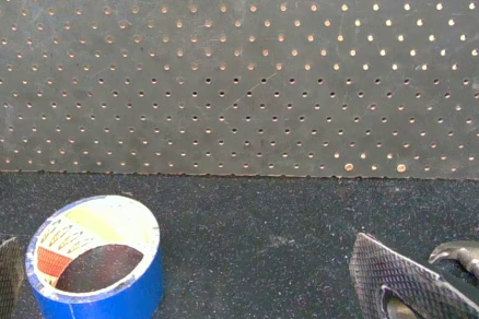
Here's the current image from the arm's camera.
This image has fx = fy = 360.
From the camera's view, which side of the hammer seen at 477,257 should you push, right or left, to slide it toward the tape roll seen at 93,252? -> right
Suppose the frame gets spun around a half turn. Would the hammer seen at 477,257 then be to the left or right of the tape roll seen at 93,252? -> left
